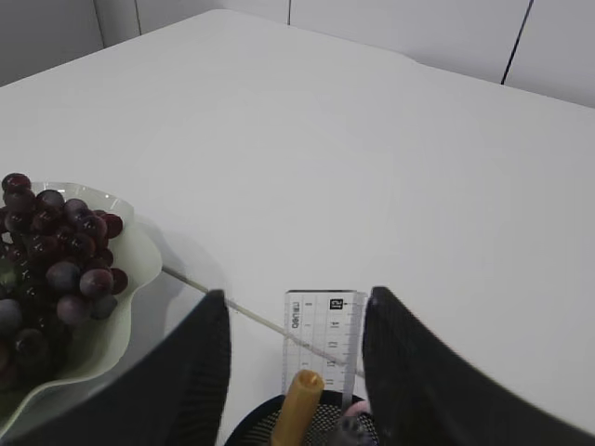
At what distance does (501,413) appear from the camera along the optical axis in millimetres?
66

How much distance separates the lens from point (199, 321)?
0.320 feet

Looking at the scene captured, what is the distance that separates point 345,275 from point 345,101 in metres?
0.325

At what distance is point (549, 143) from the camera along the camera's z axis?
571mm

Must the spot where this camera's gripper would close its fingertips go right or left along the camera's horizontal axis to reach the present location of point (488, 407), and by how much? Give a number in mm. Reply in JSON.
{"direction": "right", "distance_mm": 29}

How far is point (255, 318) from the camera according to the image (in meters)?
0.346

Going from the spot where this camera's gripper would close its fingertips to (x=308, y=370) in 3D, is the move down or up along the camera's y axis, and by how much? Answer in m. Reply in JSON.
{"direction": "down", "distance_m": 0.040}

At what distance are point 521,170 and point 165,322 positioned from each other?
415 millimetres

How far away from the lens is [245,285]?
1.216 feet

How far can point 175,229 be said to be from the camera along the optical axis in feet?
1.369

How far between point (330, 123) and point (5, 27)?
30.89 inches

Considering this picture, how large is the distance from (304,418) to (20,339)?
0.548 feet

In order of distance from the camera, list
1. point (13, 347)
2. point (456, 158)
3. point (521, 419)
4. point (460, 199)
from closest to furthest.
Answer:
point (521, 419) < point (13, 347) < point (460, 199) < point (456, 158)

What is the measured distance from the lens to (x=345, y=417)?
18.4cm

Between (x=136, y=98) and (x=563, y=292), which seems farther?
(x=136, y=98)

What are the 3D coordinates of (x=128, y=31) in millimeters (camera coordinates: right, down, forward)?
(-425, -435, 1147)

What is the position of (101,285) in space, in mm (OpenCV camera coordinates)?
(-115, 47, 268)

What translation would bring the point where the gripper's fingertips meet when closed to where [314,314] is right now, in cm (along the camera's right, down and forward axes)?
(0.7, 1.6, 5.1)

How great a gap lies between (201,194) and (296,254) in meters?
0.125

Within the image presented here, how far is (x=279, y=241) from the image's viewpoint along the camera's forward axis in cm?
41.3

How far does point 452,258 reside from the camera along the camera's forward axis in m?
0.405

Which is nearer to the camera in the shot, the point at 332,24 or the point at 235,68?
the point at 235,68

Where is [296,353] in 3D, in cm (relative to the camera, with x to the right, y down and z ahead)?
(-0.1, 5.8, 18.0)

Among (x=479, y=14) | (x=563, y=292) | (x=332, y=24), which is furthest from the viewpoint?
(x=332, y=24)

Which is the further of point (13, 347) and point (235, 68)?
point (235, 68)

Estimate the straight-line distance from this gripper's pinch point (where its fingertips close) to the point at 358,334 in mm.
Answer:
65

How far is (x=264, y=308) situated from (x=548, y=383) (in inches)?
8.09
